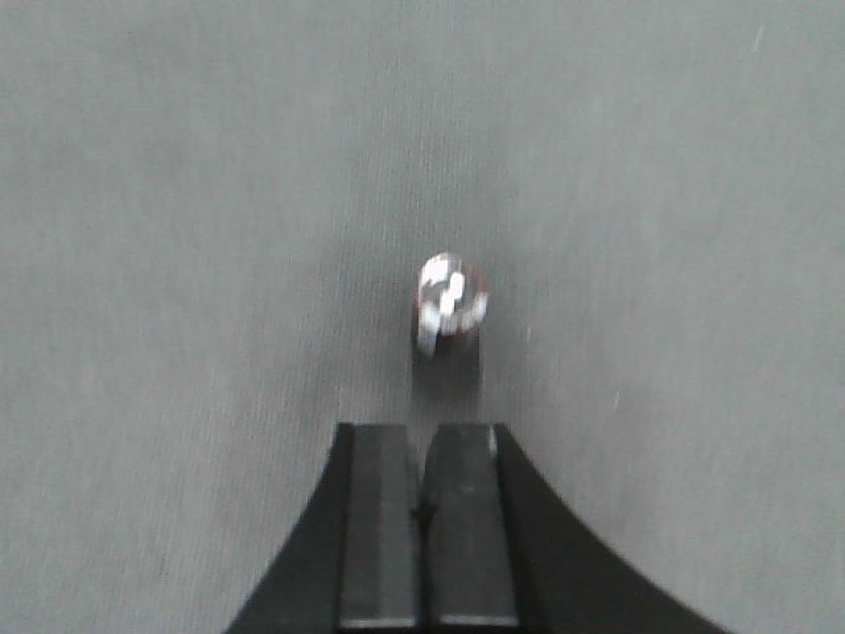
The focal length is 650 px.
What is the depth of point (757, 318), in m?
0.312
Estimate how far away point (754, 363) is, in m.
0.304
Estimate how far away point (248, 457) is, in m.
0.275
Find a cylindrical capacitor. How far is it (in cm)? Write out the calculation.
Location: (453, 291)
Edge pixels: (415, 300), (485, 312)
Span in the image = √((485 - 415)² + (312 - 300)²) = 71 px
Real span ≈ 2.9 cm
Distance from the camera = focal length · real span / span in the image = 650 · 2.9 / 71 = 26.5 cm
